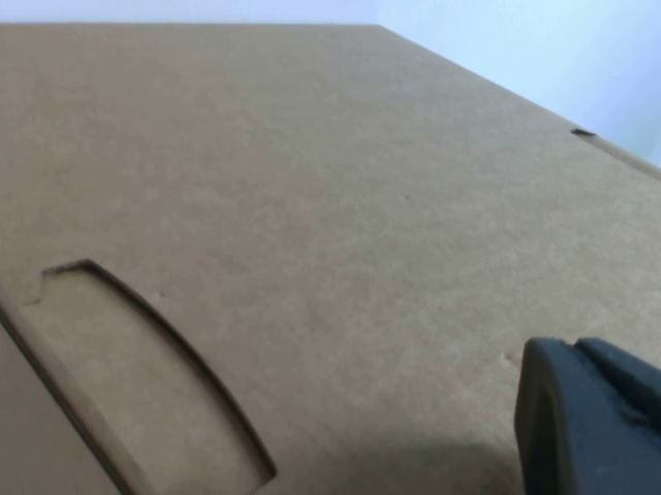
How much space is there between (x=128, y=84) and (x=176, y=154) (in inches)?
2.63

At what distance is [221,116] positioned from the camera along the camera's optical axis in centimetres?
26.8

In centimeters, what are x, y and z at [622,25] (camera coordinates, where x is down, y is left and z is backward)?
(-25.8, -33.2, -70.2)

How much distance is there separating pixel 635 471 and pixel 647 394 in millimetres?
25

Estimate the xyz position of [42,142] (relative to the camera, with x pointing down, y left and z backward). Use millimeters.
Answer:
(-40, 98, -220)

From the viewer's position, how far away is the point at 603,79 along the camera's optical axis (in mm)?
742

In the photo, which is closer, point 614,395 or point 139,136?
point 614,395

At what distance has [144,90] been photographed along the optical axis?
0.273 meters

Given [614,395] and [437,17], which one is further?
[437,17]

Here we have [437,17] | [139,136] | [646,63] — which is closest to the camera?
[139,136]

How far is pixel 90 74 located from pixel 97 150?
0.237ft

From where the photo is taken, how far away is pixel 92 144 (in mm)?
226

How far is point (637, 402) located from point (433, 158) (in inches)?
7.70

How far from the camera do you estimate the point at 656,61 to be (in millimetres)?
802

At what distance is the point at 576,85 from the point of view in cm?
71.0

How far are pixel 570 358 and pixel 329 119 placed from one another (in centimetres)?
20.5

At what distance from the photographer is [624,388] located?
0.093 meters

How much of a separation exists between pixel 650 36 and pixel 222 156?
713 mm

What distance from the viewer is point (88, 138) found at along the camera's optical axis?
230mm

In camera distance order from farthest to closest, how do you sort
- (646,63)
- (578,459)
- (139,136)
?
(646,63), (139,136), (578,459)

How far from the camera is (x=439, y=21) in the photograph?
20.66 inches

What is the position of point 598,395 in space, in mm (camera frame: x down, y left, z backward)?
(20, -39, -90)

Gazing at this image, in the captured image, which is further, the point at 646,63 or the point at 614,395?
the point at 646,63
